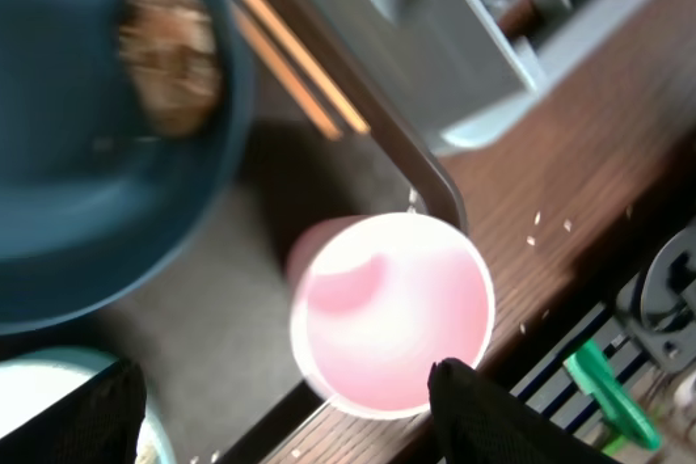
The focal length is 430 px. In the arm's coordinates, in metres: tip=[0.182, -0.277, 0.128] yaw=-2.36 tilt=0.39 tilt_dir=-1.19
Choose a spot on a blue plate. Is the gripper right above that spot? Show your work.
Blue plate: at (38, 205)
Going straight down, the gripper lands at: (248, 270)
Offset right in the picture ≈ -0.101 m
Offset up in the picture ≈ 0.034 m
Picture right, in the arm's axes = (cos(yaw), sin(yaw)) = (cos(-2.36), sin(-2.36)) = (-0.710, -0.704)
Picture up, in the arm's axes = (-sin(yaw), cos(yaw)) = (0.704, -0.710)
Move = offset right × picture right + offset up × picture up = -0.101 × (-0.710, -0.704) + 0.034 × (0.704, -0.710) = (0.096, 0.047) m
Goal = tip + move = (0.182, -0.277) + (0.096, 0.047) = (0.278, -0.230) m
Distance to move = √(0.096² + 0.047²) = 0.107 m
Lined up (within 0.02 m)? 0.107 ≥ 0.02, so no
